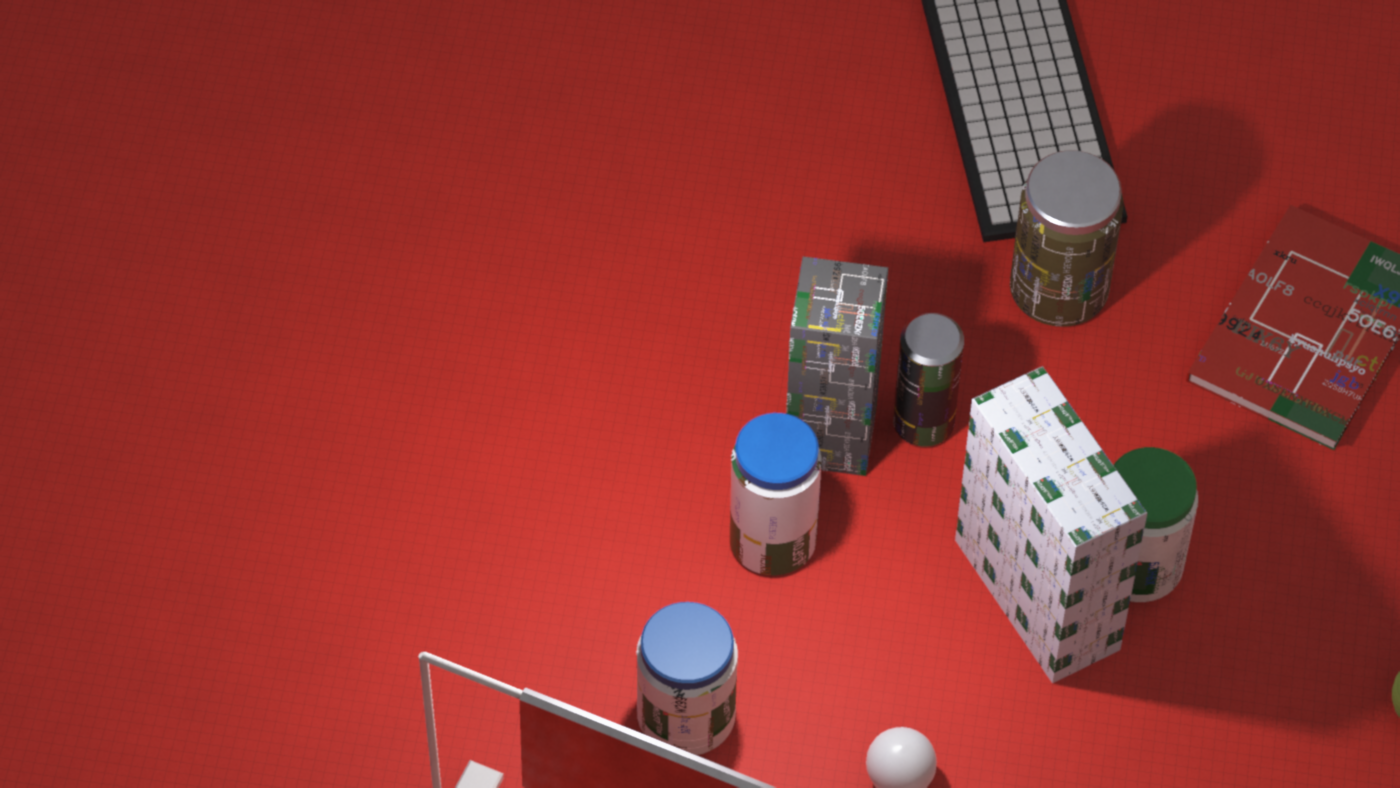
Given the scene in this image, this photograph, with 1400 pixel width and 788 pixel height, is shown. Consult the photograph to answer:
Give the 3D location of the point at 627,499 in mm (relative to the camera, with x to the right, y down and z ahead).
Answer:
(-61, 89, 3341)

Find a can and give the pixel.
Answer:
(928, 379)

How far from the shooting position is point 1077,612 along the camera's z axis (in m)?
3.162

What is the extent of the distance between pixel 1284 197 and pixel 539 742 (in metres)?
0.987

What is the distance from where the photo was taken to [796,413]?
10.794 feet

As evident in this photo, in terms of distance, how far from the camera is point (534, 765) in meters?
2.936

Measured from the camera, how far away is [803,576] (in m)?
3.302

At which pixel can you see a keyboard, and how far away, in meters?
(1012, 96), 3.557 meters

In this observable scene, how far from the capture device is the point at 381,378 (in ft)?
11.175

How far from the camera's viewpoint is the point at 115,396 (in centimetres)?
339.4

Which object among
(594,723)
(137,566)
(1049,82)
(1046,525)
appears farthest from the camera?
(1049,82)

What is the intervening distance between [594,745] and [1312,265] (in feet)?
3.042

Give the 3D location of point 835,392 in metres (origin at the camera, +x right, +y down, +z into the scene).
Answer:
(0.112, -0.001, 3.254)

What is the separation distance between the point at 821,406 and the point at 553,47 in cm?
52.0

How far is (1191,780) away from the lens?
3200 mm

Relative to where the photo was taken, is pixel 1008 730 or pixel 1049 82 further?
pixel 1049 82

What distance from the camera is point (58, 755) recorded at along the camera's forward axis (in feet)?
10.513

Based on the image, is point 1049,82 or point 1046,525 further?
point 1049,82

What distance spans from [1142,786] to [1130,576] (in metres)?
0.176
